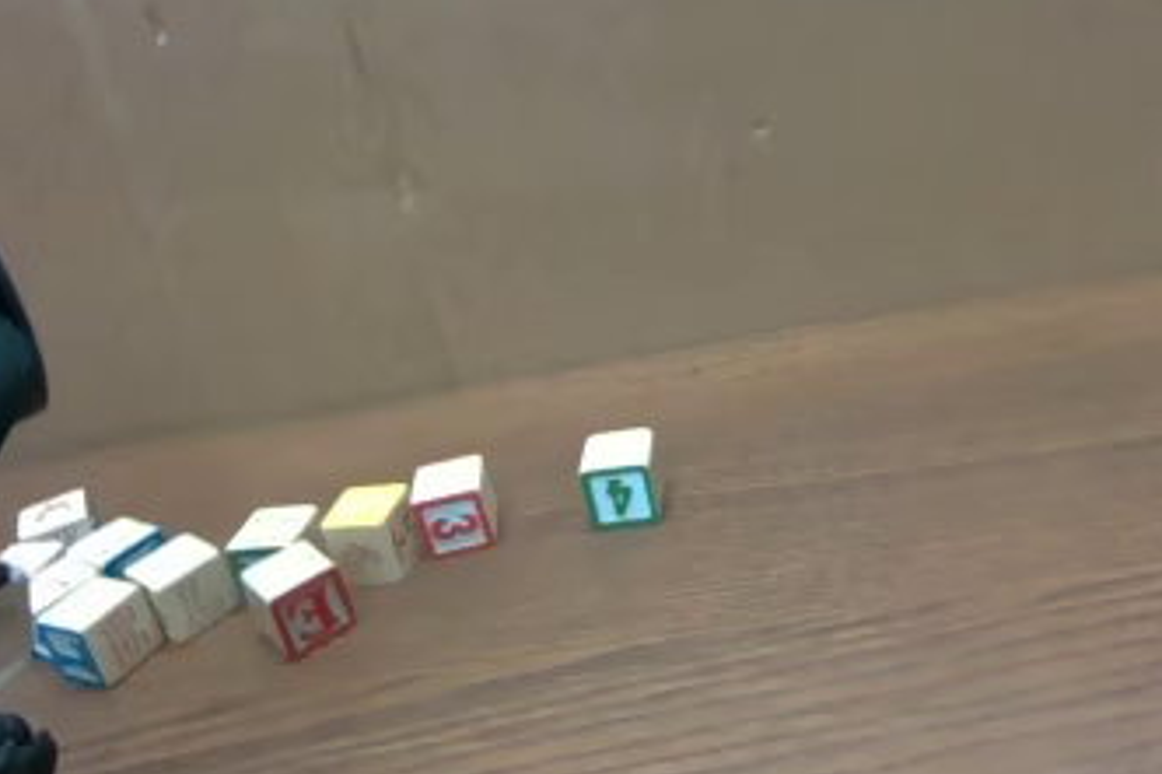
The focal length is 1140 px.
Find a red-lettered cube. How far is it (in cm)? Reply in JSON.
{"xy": [449, 492], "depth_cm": 47.9}
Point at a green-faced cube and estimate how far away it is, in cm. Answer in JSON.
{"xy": [621, 495], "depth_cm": 47.6}
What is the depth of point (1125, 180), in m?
0.597
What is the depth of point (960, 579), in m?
0.408
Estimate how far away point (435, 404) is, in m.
0.638
